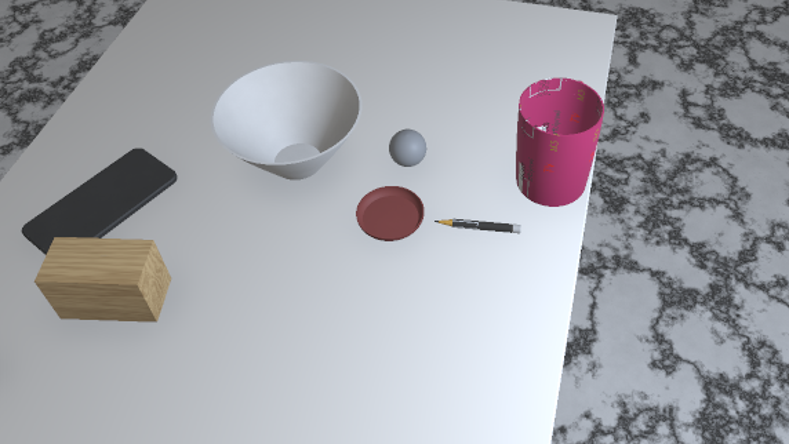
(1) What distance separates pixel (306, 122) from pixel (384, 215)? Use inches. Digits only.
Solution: 6.2
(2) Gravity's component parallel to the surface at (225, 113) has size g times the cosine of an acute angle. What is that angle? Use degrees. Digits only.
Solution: 30
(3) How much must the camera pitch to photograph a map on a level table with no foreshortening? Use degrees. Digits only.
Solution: 39
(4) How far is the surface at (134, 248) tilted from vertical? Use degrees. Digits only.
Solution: 90
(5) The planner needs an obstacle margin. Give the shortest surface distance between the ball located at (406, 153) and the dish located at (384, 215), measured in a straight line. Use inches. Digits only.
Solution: 1.2
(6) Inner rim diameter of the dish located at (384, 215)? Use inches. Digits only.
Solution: 2.8
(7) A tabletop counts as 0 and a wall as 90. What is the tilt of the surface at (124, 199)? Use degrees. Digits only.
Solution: 0
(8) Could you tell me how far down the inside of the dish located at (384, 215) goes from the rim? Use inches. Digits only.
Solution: 0.4
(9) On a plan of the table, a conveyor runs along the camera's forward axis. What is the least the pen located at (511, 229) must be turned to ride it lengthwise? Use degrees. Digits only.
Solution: 77
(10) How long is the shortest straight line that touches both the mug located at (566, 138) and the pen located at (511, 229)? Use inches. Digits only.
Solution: 1.6
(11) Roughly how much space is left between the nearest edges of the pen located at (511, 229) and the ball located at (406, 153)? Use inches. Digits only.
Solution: 3.0
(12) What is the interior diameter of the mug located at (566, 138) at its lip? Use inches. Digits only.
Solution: 3.3
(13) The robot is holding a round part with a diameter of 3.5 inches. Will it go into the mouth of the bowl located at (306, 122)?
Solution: yes
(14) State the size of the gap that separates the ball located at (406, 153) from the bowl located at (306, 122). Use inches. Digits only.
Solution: 1.9
